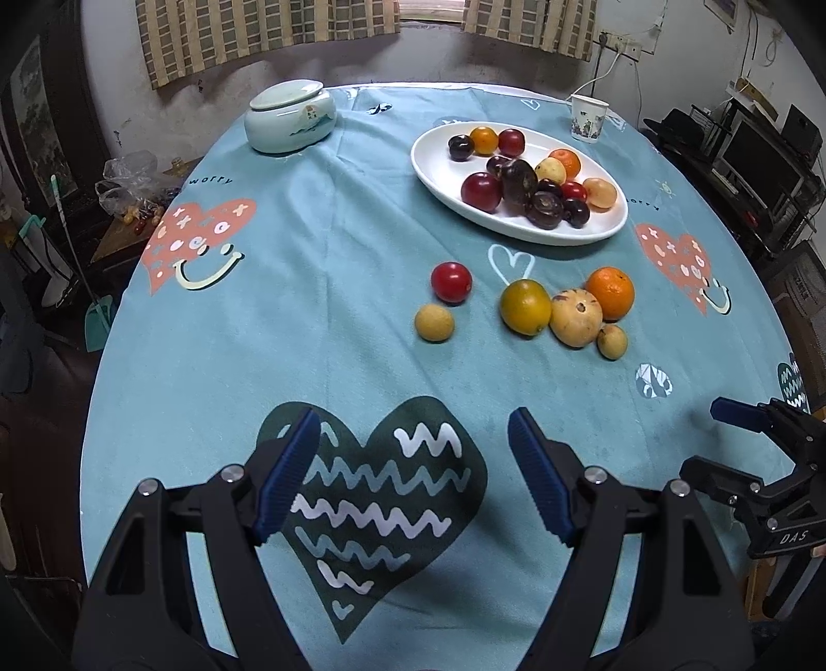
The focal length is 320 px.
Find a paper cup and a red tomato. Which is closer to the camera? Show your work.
Paper cup: pixel (589, 112), depth ≈ 38.3 cm
Red tomato: pixel (451, 280), depth ≈ 22.6 cm
Compare the depths: 22.6 < 38.3
Closer: red tomato
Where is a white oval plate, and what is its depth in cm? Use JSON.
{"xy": [443, 175], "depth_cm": 32.4}
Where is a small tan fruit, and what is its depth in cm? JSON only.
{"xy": [577, 313], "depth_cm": 20.8}
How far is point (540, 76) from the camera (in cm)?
82.6
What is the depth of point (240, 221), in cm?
28.1
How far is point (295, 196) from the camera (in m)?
0.301
